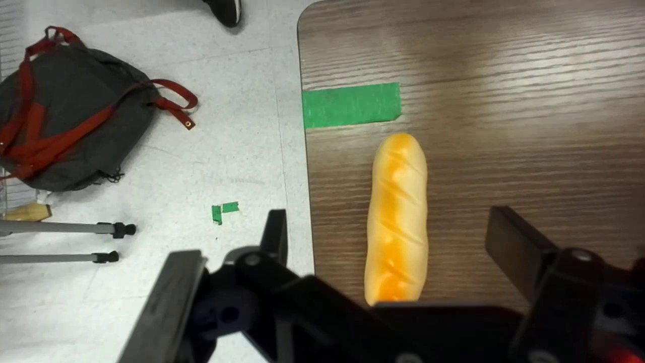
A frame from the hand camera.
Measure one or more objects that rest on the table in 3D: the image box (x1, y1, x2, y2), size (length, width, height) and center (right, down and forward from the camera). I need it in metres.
1. toy bread baguette: [364, 134, 428, 306], [0.092, 0.032, 0.036], [0.042, 0.019, 0.210] m

